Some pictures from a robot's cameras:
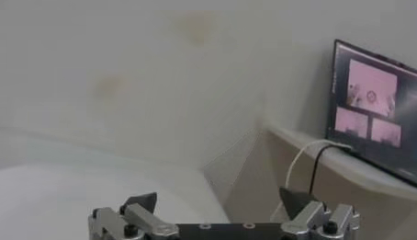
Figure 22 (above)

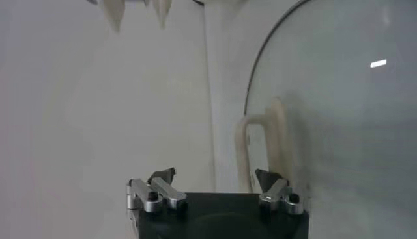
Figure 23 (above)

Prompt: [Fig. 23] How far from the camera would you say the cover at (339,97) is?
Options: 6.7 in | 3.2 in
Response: 6.7 in

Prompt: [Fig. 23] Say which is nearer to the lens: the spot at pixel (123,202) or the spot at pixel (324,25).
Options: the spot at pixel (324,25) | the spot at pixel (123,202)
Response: the spot at pixel (324,25)

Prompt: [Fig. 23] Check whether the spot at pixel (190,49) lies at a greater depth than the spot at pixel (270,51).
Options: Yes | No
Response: Yes

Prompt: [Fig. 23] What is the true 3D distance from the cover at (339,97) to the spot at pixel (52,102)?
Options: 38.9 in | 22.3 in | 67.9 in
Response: 22.3 in

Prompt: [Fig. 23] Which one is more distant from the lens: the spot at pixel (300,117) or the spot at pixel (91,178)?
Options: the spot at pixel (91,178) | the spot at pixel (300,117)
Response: the spot at pixel (91,178)

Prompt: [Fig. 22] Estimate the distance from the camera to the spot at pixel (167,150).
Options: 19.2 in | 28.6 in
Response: 28.6 in

